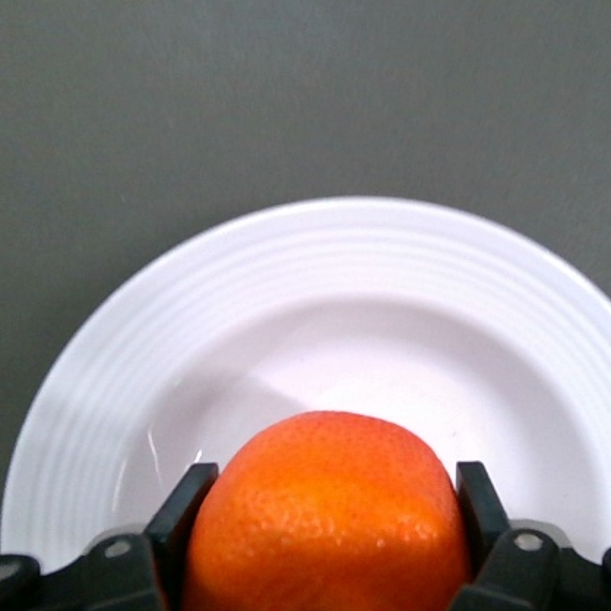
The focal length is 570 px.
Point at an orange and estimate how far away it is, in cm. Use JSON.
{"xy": [328, 525], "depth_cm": 11.4}
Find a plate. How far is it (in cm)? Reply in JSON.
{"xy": [421, 316], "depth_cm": 18.5}
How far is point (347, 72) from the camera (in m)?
0.20
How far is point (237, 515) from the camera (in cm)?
11.6
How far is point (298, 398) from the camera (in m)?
0.19
